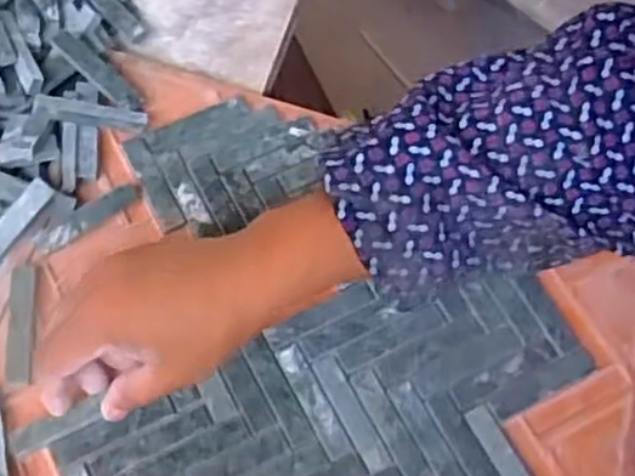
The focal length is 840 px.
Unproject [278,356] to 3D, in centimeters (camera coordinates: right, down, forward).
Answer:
(-2.1, 6.3, 44.4)

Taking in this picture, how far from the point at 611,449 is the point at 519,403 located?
53 mm

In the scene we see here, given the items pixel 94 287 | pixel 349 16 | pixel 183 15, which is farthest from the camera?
pixel 349 16

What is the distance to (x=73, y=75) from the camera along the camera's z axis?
0.49 metres

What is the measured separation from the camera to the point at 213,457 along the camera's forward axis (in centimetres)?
42.2

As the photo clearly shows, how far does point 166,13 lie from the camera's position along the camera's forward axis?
1.779 feet

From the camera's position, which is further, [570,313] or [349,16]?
[349,16]

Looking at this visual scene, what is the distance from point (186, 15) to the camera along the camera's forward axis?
21.32 inches

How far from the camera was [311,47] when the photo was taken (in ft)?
3.74

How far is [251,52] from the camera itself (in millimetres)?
529

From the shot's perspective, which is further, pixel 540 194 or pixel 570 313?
pixel 570 313

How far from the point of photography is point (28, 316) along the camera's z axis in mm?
439

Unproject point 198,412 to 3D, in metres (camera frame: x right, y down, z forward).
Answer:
(-0.061, 0.089, 0.428)

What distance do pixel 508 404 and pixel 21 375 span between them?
0.836 feet

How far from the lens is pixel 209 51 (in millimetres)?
529

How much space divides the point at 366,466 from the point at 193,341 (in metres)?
0.12

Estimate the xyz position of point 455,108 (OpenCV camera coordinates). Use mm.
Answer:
(64, -60, 394)

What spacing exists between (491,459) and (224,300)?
0.17 meters

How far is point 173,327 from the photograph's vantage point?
370mm

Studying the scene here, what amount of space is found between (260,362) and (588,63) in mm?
214

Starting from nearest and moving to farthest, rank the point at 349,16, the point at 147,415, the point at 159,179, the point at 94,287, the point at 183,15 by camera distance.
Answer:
the point at 94,287, the point at 147,415, the point at 159,179, the point at 183,15, the point at 349,16

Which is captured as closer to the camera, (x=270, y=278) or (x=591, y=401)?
(x=270, y=278)

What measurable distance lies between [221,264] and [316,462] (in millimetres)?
120
